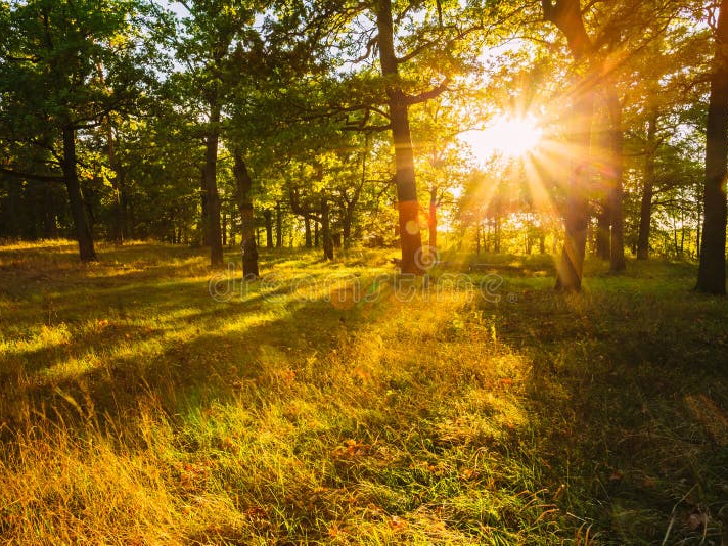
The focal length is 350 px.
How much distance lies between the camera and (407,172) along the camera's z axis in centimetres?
1219

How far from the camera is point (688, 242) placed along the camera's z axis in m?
56.3

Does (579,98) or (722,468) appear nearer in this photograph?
(722,468)

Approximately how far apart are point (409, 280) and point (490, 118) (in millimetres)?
6189

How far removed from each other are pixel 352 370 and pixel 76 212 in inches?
766

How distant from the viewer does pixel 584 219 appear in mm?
10026

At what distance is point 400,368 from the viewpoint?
5283 mm

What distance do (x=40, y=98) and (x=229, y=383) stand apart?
16.2 metres

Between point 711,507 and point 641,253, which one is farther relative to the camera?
point 641,253

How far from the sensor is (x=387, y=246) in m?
41.9

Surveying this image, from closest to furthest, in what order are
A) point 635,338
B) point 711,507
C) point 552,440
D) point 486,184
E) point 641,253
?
point 711,507, point 552,440, point 635,338, point 641,253, point 486,184

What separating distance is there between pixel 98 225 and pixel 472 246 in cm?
5417

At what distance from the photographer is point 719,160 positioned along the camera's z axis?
950 cm

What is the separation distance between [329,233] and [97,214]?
34.6 meters

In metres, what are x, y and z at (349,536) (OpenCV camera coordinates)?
(-0.10, 1.86, 2.47)

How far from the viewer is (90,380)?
17.0 ft

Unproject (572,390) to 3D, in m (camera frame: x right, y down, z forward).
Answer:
(2.61, 1.47, 4.41)

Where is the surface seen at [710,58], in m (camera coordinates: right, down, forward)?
(9.00, -5.57, 9.14)

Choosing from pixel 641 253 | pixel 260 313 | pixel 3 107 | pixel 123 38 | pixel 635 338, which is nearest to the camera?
pixel 635 338

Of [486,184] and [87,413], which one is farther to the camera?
[486,184]

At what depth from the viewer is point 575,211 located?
9915 mm

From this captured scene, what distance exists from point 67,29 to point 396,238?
1201 inches

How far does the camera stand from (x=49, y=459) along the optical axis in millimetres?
3288
